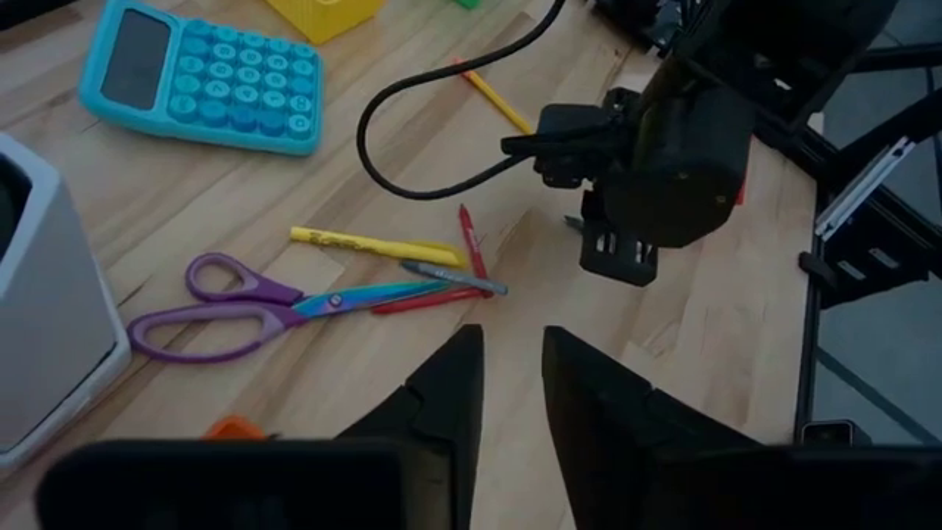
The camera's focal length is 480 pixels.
### If I poke the left side of the scissors at (267, 301), as seen in the image, does it move closer to the pencil at (508, 109)?
yes

### Is it correct to say that the scissors at (267, 301) sits nearer to the camera than the pencil at (508, 109)?
yes

### From the camera's viewpoint, should the pencil at (508, 109) be moved left or right to close the sideways gap to the scissors at (267, 301)?
left

### To get the pencil at (508, 109) sharp after focusing on the scissors at (267, 301), would the focus have to move closer in?
no

